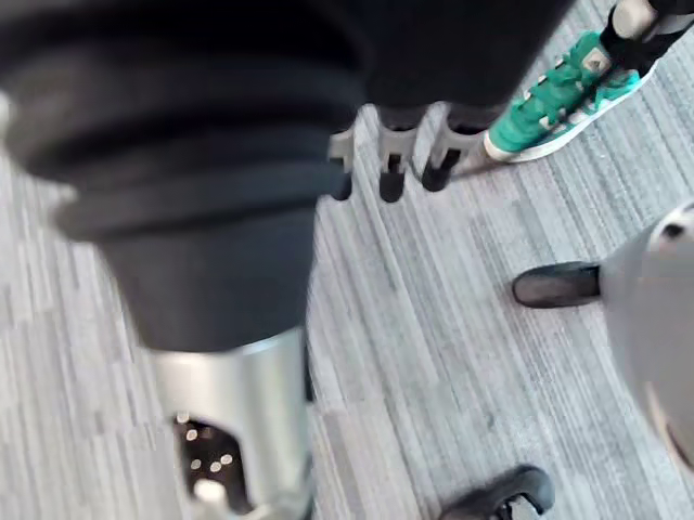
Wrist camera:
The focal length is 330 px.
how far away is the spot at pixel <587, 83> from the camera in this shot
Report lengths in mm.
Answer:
400
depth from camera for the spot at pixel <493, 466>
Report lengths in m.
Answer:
0.534
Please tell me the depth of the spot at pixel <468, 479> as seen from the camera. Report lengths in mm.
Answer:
545
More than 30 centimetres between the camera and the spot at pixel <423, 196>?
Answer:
Yes.
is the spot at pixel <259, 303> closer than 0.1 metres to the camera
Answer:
Yes.
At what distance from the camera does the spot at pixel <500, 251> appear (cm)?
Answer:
56.2
